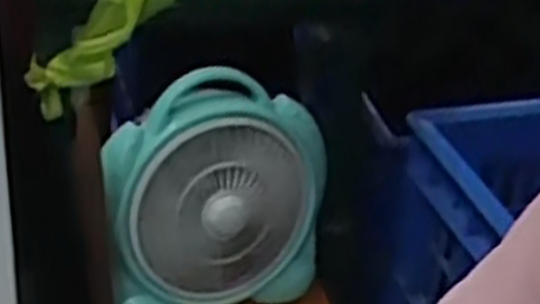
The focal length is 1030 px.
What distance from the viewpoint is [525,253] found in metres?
0.34

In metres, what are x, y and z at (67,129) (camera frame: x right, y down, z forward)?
(-0.234, -0.026, 1.177)

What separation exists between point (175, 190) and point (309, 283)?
0.20 metres

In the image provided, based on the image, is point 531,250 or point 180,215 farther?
point 180,215

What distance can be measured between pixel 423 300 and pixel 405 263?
5.4cm

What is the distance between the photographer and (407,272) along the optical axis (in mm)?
1127

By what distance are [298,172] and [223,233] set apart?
98mm

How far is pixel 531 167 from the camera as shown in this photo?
3.784ft

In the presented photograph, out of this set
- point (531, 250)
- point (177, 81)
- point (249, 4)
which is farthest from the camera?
point (249, 4)

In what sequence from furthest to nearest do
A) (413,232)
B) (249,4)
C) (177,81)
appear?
(413,232) → (249,4) → (177,81)

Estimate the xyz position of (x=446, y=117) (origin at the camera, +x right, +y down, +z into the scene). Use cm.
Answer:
(17.4, -3.4, 102.9)

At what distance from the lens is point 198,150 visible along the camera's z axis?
954 mm

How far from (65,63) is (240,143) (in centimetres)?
18.1

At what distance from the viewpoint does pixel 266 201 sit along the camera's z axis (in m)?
0.98

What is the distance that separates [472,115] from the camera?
103.7 cm

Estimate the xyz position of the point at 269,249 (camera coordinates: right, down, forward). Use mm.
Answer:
(-1, 95, 1006)

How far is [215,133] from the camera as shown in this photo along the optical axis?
0.96 m

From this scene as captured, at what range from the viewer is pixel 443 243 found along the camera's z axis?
105.6cm

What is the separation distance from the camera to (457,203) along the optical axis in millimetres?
1014

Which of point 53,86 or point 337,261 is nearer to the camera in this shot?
point 53,86

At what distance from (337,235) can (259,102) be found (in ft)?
0.66

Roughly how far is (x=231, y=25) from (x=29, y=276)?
0.60 metres

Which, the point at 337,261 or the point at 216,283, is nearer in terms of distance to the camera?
the point at 216,283
